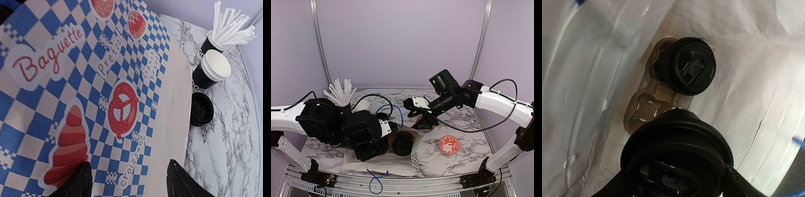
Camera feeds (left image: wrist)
- Work out how far the gripper fingertips are from the unlidded cup located at (213, 68).
- 33.4 cm
- Sideways adjustment for the loose lid located at (201, 108)?
- right 20.7 cm
- How far in the gripper's pointing direction does the loose lid located at (201, 108) lie beyond the fingertips?
- 24.9 cm
